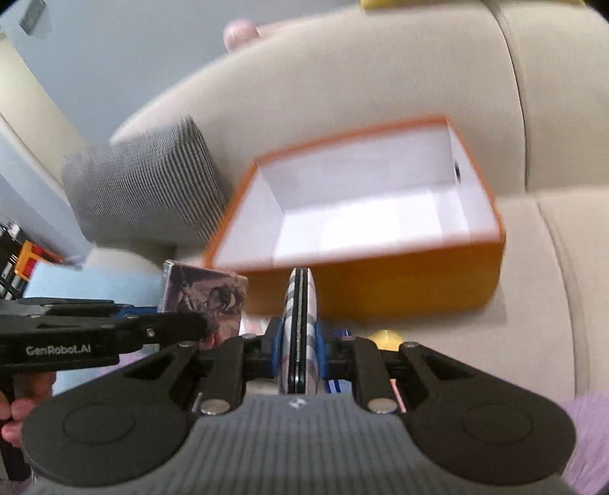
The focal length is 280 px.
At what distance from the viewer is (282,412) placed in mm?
54

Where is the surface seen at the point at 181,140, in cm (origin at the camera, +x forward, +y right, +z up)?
(33.8, -16.0, 17.1)

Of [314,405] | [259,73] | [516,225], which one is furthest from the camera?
[259,73]

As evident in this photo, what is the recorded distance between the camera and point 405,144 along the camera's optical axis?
30.9 cm

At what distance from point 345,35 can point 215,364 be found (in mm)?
379

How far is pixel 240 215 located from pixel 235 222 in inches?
0.66

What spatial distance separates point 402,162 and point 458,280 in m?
0.200

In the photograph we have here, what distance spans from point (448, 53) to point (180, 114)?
1.382 feet

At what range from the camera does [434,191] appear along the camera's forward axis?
0.349m

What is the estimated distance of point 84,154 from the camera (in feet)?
1.368

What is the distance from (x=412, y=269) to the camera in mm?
200

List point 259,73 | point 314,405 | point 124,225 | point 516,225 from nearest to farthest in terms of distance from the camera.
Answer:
point 314,405, point 516,225, point 259,73, point 124,225

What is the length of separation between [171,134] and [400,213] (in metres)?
0.343

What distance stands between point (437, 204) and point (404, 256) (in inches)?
7.90

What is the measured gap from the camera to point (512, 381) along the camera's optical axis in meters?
0.184

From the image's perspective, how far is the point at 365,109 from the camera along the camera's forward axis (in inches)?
12.27

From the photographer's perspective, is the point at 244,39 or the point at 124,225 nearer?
the point at 244,39

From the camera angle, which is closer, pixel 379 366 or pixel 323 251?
pixel 379 366

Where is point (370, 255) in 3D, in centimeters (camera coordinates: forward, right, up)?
(19.7, 5.6, 0.4)

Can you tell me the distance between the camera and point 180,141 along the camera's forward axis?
0.338 meters

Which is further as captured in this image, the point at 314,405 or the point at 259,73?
the point at 259,73

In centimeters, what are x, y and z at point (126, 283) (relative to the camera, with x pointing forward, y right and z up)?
(41.3, -29.2, -3.9)

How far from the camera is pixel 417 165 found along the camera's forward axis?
1.079 ft
